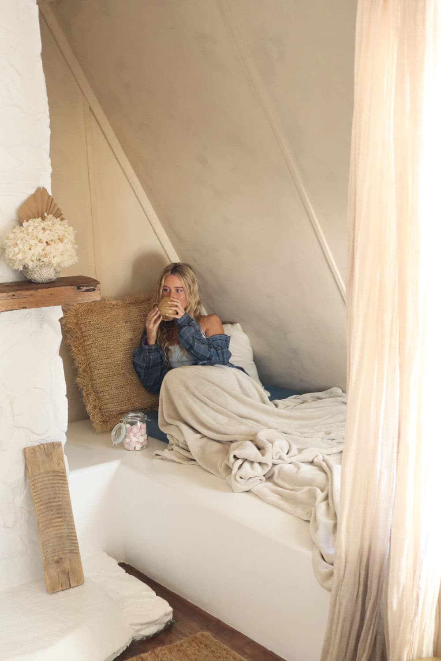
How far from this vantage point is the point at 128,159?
3473 millimetres

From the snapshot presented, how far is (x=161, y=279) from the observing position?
3352 mm

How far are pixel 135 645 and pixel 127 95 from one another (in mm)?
2454

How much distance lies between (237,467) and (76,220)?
163 centimetres

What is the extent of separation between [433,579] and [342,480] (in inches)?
12.1

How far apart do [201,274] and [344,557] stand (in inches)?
89.4

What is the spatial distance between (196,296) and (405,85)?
2.06 meters

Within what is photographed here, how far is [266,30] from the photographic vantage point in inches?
90.8

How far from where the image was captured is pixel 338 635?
1.66 meters

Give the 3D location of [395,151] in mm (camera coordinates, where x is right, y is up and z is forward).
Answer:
(401, 409, 1442)

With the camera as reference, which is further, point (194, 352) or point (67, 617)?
point (194, 352)

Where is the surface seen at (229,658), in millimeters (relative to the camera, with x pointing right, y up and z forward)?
(33, -1125, 2164)

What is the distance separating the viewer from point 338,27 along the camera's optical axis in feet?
6.89

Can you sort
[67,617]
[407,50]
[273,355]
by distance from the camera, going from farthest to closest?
[273,355] → [67,617] → [407,50]

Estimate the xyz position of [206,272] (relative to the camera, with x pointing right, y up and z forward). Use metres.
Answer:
(-0.08, 0.34, 3.62)

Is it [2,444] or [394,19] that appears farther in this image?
[2,444]

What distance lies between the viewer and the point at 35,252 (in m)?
2.12

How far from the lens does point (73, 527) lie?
7.81ft

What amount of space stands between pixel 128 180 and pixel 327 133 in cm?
140

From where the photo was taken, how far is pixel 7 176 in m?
2.21

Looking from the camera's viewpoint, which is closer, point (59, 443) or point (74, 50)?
point (59, 443)

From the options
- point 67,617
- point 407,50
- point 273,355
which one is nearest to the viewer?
point 407,50

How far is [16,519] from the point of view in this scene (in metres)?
2.36
